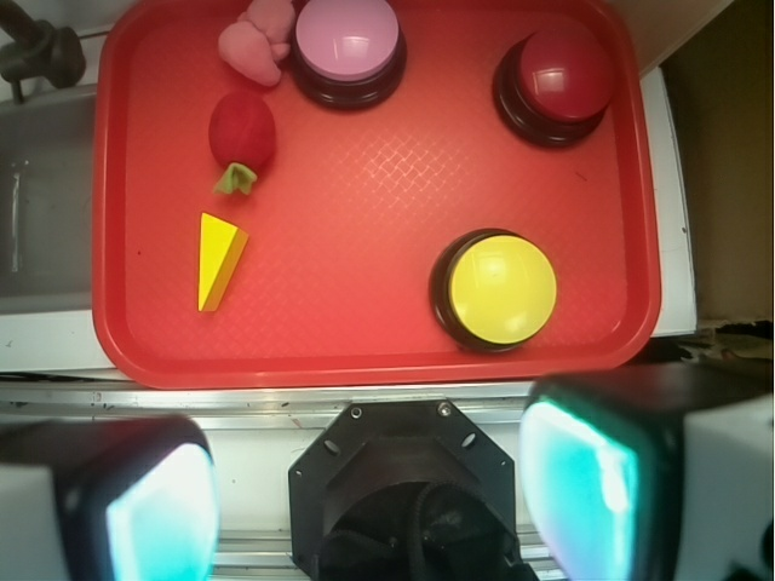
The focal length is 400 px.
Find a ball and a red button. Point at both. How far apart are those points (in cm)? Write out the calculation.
Ball: pixel (244, 130), depth ≈ 24.6 cm
Red button: pixel (558, 78), depth ≈ 26.1 cm
Offset across the image ≈ 21.2 cm
Depth offset = 26.1 - 24.6 = 1.5 cm
Straight-line distance = √(offset across the image² + depth offset²) = √(21.2² + 1.5²) = 21.3 cm
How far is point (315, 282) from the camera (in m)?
0.281
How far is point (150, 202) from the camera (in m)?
0.281
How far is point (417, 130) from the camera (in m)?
0.287
